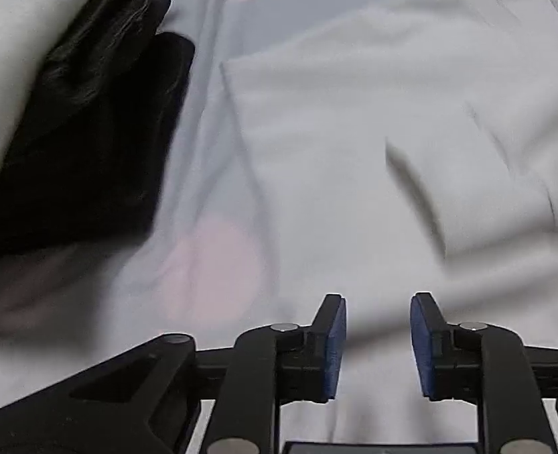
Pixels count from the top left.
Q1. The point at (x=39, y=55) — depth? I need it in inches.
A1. ~8.7 inches

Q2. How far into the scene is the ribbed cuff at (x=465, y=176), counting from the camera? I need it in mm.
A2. ~260 millimetres

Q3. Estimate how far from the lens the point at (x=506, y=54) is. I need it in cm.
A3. ~31.7 centimetres

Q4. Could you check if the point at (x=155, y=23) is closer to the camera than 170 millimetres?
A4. No

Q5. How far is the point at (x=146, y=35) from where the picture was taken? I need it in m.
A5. ~0.322 metres

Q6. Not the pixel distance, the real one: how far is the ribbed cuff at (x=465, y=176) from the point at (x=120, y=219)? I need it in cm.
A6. ~20.4 centimetres

